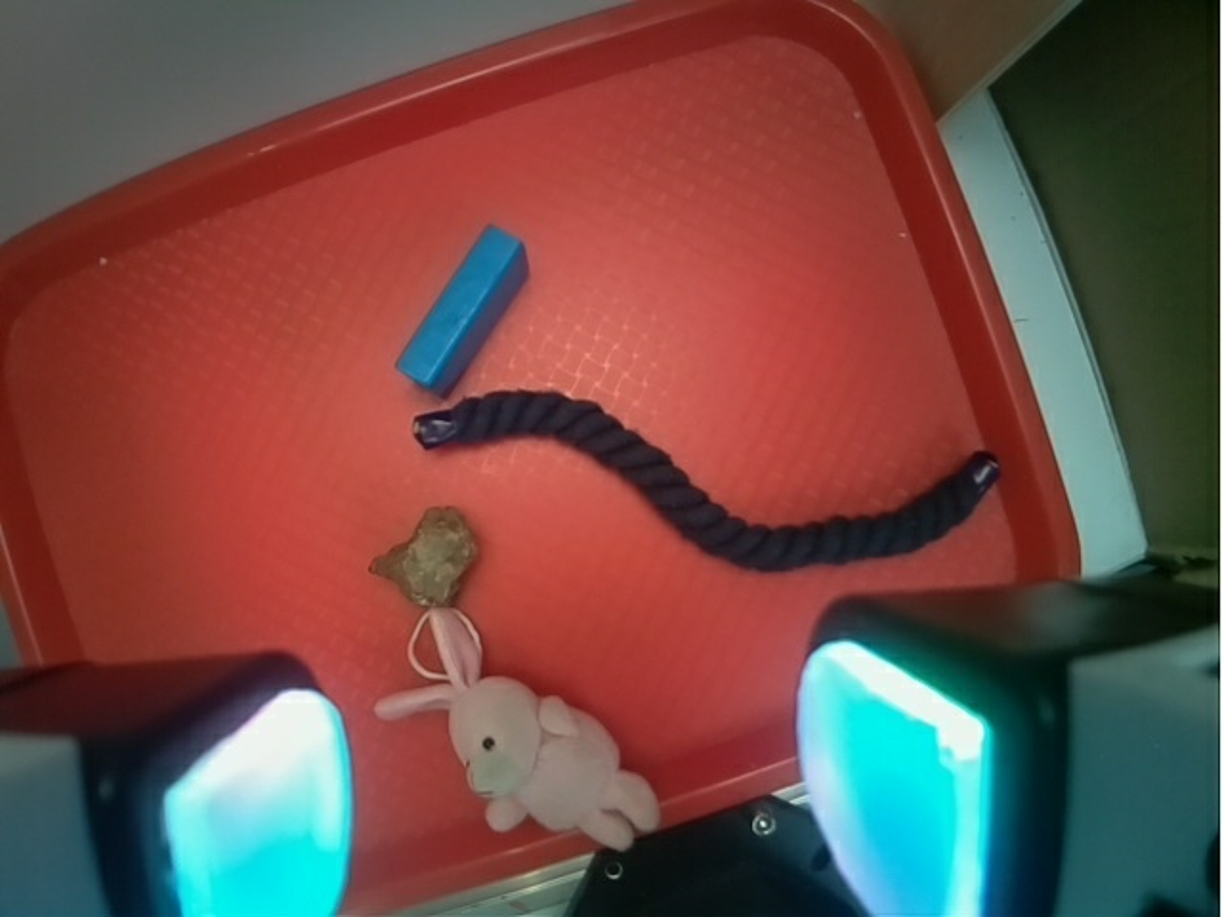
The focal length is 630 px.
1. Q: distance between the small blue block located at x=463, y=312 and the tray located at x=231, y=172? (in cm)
11.8 cm
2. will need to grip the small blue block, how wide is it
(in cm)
2.2 cm
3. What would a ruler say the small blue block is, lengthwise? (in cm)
6.3 cm
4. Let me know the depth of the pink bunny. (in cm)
21.7 cm
